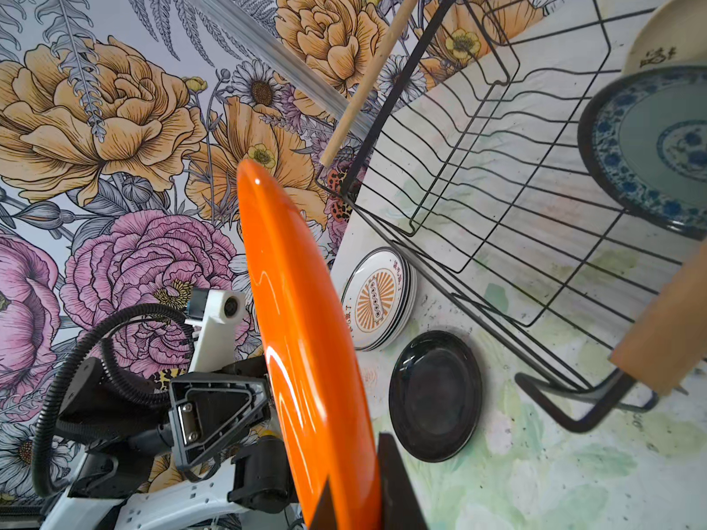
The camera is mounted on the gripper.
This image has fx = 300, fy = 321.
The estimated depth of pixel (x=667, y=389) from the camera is 0.091 m.
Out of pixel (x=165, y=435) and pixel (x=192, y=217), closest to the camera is pixel (x=165, y=435).
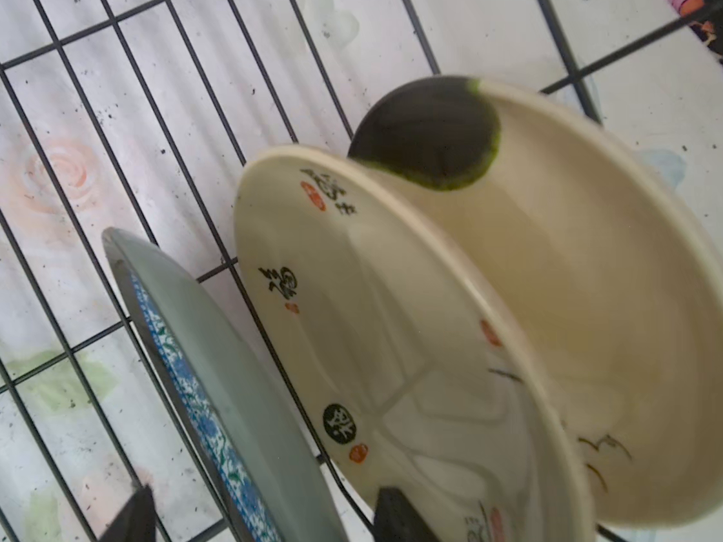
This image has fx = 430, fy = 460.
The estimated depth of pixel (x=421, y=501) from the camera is 0.161 m.
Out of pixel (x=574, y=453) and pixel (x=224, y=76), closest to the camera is pixel (x=574, y=453).
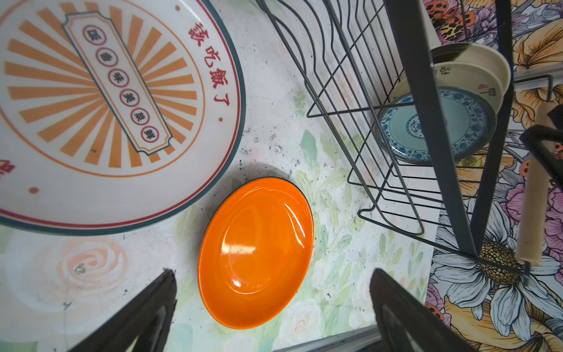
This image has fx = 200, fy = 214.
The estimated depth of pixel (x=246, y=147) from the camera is 0.226 m.
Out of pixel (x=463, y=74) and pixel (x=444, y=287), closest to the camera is pixel (x=463, y=74).
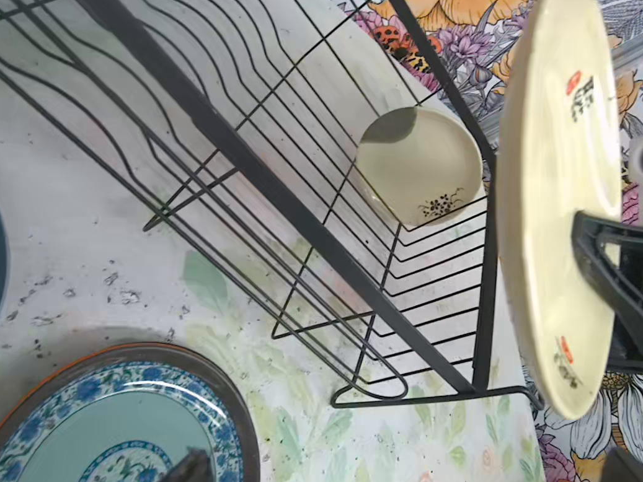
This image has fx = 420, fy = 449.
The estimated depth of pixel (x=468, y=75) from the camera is 0.793 m.
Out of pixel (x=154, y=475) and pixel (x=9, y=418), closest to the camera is pixel (x=9, y=418).
